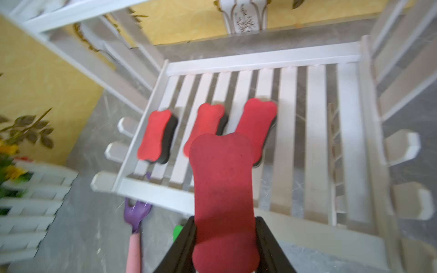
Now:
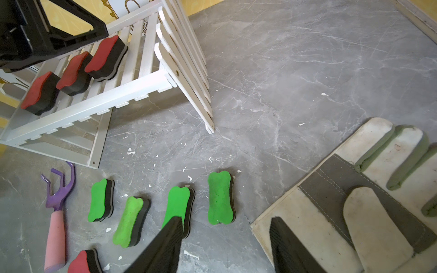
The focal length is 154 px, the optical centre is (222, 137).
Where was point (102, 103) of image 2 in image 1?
hidden
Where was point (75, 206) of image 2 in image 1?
[151, 232]
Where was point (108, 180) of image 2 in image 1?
hidden
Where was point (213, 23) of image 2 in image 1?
hidden
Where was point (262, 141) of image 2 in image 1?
out of view
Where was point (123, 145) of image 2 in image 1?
hidden
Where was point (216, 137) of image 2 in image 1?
hidden
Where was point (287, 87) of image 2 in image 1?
out of view
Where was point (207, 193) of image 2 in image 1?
out of view
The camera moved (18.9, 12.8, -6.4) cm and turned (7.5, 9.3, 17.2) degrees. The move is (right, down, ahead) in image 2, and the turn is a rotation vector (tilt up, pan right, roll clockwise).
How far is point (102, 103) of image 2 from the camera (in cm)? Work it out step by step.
Match in image 1: hidden, so can't triangulate
Estimated depth: about 19.7 cm
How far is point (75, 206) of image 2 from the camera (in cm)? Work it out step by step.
Match in image 1: (151, 232)
Lens distortion: small, but non-square pixels can throw off triangulation
Estimated depth: about 32.6 cm
